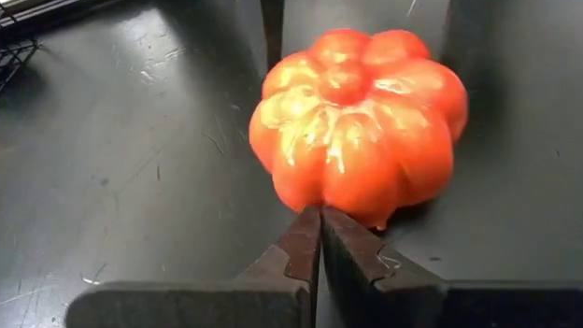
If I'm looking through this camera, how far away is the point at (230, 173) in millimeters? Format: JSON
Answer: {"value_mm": 162}
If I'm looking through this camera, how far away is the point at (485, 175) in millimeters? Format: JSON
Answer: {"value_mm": 125}
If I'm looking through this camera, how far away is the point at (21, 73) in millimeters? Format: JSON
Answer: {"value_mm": 299}
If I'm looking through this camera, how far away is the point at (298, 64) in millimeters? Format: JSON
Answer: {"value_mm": 117}
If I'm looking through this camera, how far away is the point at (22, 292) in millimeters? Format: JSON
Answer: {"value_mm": 160}
